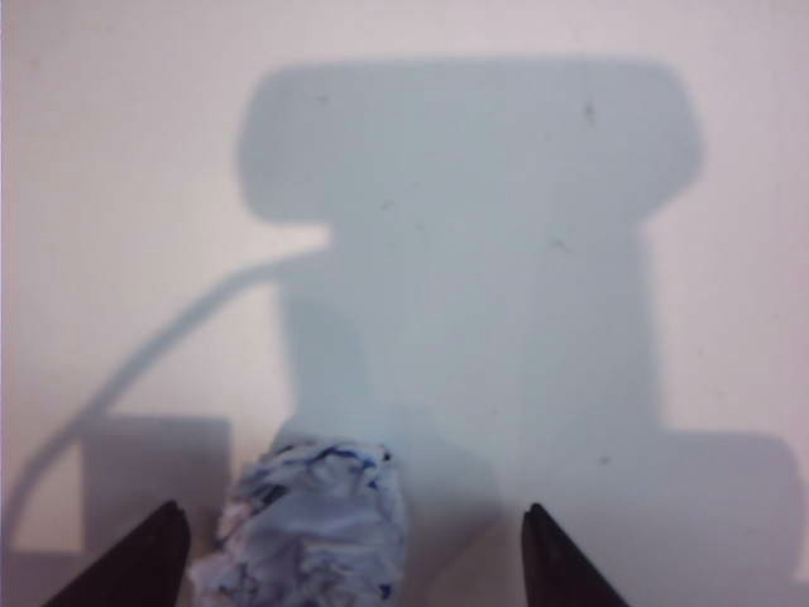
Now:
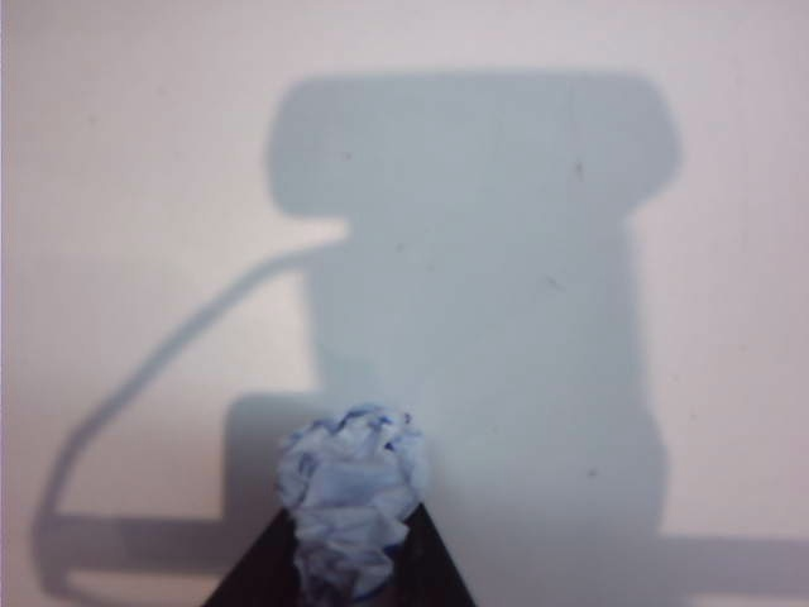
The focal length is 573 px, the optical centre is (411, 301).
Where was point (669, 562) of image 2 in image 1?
[691, 560]
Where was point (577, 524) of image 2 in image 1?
[587, 518]
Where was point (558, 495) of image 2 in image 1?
[565, 485]
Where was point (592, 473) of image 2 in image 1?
[604, 461]
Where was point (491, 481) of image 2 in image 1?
[489, 470]
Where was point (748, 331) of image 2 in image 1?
[782, 299]
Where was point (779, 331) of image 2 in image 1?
out of view
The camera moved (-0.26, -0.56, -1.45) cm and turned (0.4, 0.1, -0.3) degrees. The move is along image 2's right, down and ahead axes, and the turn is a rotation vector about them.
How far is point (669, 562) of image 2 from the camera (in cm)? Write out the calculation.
Match in image 1: (691, 560)
Lens distortion: small
Without the rotation = (691, 560) rotated by (-0.4, -0.1, 0.3) degrees = (689, 566)
Disparity in x = 689 - 669 = 20 px
Pixels from centre = 689 - 411 = 278 px
Depth = (focal length * move right - pixels from centre * move ahead) / disparity = (573 * (-0.26) - 278 * (-1.45)) / 20 = (-148.98 - (-403.1)) / 20 = 254.12 / 20 = 12.7 cm
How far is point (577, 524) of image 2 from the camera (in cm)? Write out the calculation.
Match in image 1: (587, 518)
Lens distortion: small
Without the rotation = (587, 518) rotated by (-0.4, -0.1, 0.3) degrees = (585, 523)
Disparity in x = 585 - 577 = 8 px, too small to triangulate
Depth by eye ≈ 12.7 cm
